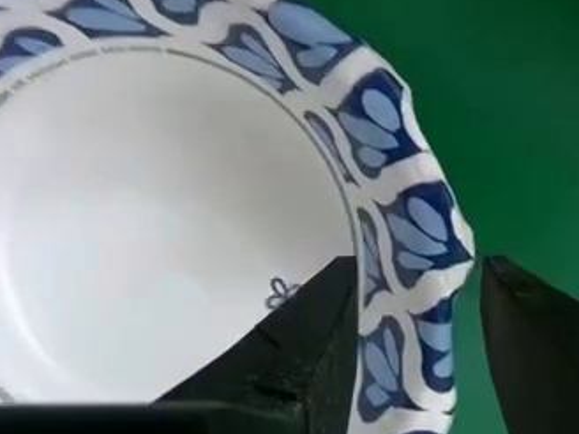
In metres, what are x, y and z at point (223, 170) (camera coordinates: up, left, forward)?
(0.014, 0.019, 0.175)

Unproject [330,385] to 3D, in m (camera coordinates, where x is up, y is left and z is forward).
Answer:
(-0.022, -0.006, 0.076)

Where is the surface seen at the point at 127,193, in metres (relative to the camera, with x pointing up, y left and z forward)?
(0.007, 0.047, 0.183)

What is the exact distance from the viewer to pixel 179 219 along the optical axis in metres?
0.180

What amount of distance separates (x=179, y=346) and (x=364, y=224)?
0.070 m

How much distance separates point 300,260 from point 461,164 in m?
0.054

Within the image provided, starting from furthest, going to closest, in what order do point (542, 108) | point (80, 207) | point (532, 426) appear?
point (80, 207) → point (542, 108) → point (532, 426)

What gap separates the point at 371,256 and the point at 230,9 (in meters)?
0.074

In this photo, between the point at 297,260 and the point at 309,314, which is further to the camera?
the point at 297,260

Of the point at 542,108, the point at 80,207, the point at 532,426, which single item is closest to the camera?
the point at 532,426

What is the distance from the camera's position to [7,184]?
0.189 meters

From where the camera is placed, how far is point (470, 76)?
15.1cm

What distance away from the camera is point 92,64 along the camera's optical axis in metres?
0.174

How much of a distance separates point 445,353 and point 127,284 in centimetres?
10.1

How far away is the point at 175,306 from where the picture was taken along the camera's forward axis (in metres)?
0.184

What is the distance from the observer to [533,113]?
0.149 meters

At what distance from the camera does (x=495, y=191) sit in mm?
155

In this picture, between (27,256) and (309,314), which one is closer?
(309,314)

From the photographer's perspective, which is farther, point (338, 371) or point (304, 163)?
point (304, 163)

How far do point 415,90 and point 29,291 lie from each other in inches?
5.32

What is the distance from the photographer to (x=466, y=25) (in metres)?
0.149

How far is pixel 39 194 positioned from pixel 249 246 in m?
0.067

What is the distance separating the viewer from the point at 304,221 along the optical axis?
171 mm
